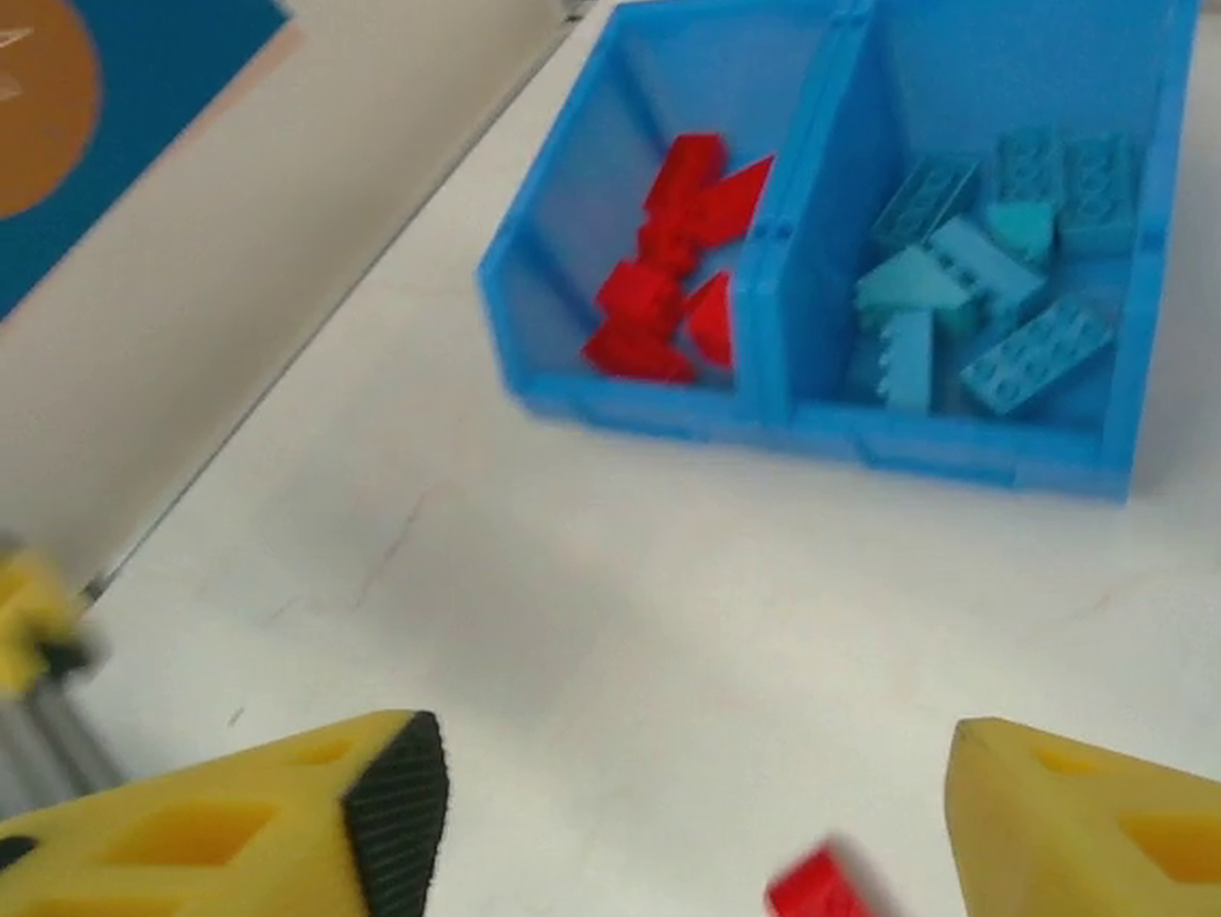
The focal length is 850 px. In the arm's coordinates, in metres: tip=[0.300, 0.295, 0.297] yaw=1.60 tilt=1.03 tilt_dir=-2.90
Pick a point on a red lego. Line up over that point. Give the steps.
Red lego: at (817, 903)
Going straight down, the gripper lands at: (927, 886)
Offset right in the picture ≈ -0.041 m
Offset up in the picture ≈ -0.007 m
Picture right, in the arm's axes = (cos(yaw), sin(yaw)) = (cos(1.60), sin(1.60)) = (-0.029, 1.000)
Picture up, in the arm's axes = (-sin(yaw), cos(yaw)) = (-1.000, -0.029)
Move = offset right × picture right + offset up × picture up = -0.041 × (-0.029, 1.000) + (-0.007) × (-1.000, -0.029) = (0.008, -0.041) m
Goal = tip + move = (0.300, 0.295) + (0.008, -0.041) = (0.308, 0.254) m
Distance to move = √(0.008² + (-0.041)²) = 0.042 m
Lined up before moving (within 0.02 m)? 0.042 ≥ 0.02, so no
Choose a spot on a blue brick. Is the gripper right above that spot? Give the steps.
Blue brick: at (1067, 335)
Going straight down, the gripper lands at: (927, 886)
Offset right in the picture ≈ 0.097 m
Offset up in the picture ≈ 0.229 m
Picture right, in the arm's axes = (cos(yaw), sin(yaw)) = (cos(1.60), sin(1.60)) = (-0.029, 1.000)
Picture up, in the arm's axes = (-sin(yaw), cos(yaw)) = (-1.000, -0.029)
Move = offset right × picture right + offset up × picture up = 0.097 × (-0.029, 1.000) + 0.229 × (-1.000, -0.029) = (-0.232, 0.090) m
Goal = tip + move = (0.300, 0.295) + (-0.232, 0.090) = (0.068, 0.385) m
Distance to move = √((-0.232)² + 0.090²) = 0.249 m
Lined up (within 0.02 m)? 0.249 ≥ 0.02, so no
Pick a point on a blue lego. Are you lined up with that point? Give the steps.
Blue lego: at (939, 189)
Going straight down, the gripper lands at: (927, 886)
Offset right in the picture ≈ 0.054 m
Offset up in the picture ≈ 0.342 m
Picture right, in the arm's axes = (cos(yaw), sin(yaw)) = (cos(1.60), sin(1.60)) = (-0.029, 1.000)
Picture up, in the arm's axes = (-sin(yaw), cos(yaw)) = (-1.000, -0.029)
Move = offset right × picture right + offset up × picture up = 0.054 × (-0.029, 1.000) + 0.342 × (-1.000, -0.029) = (-0.344, 0.044) m
Goal = tip + move = (0.300, 0.295) + (-0.344, 0.044) = (-0.044, 0.339) m
Distance to move = √((-0.344)² + 0.044²) = 0.347 m
Lined up (within 0.02 m)? 0.347 ≥ 0.02, so no
